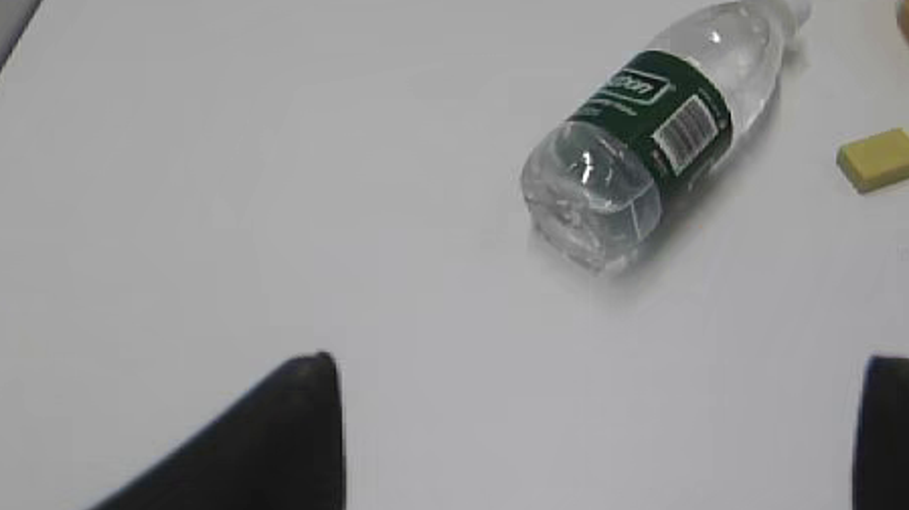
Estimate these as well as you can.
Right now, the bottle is 282 millimeters from the gripper tips.
